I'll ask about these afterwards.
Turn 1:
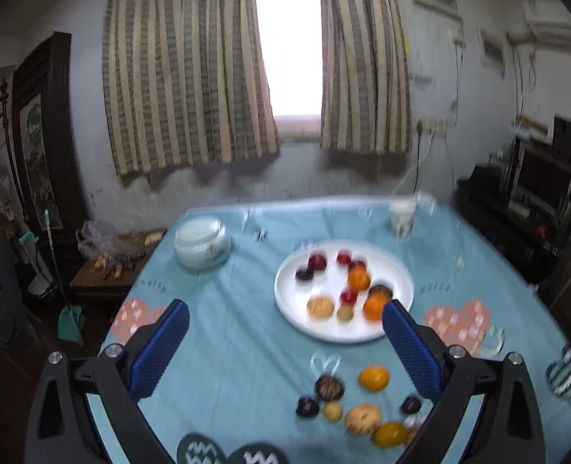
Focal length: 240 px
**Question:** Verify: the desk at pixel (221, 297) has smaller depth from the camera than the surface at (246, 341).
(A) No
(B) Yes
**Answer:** A

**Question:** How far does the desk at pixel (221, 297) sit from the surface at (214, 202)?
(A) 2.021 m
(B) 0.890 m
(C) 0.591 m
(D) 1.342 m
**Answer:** B

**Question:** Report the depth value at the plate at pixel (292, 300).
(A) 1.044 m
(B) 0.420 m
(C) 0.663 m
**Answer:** B

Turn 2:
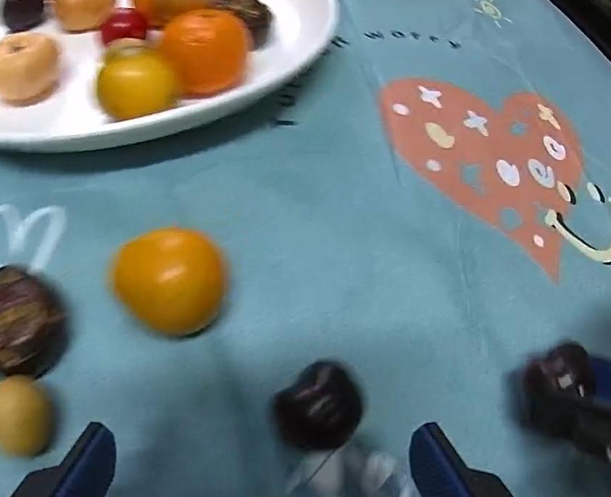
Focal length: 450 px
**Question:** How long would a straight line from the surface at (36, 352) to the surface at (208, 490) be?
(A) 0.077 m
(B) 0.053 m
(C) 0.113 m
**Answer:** A

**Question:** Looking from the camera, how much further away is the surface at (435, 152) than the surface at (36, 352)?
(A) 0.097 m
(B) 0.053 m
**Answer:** A

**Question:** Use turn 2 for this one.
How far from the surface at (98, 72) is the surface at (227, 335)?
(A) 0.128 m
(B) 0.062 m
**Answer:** A

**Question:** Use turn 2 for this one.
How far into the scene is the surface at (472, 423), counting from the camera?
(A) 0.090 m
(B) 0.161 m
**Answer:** B

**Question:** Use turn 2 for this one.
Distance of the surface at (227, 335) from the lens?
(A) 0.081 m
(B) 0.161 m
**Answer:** B

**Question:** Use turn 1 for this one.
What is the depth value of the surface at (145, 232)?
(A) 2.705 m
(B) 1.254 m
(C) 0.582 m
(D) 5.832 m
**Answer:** B

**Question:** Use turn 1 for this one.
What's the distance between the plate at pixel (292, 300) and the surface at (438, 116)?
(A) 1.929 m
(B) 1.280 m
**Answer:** B

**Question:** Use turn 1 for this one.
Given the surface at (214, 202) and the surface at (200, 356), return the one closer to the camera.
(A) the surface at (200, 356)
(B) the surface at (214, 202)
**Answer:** A

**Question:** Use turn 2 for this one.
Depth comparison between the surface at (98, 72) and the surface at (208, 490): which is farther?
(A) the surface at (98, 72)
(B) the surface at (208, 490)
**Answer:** A

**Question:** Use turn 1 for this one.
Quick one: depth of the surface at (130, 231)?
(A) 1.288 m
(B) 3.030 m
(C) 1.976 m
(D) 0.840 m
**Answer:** A

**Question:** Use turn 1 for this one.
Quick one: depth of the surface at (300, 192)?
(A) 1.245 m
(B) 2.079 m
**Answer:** A

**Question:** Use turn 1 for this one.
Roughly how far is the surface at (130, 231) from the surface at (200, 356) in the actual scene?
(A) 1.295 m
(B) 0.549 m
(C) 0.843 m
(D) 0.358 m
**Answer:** A

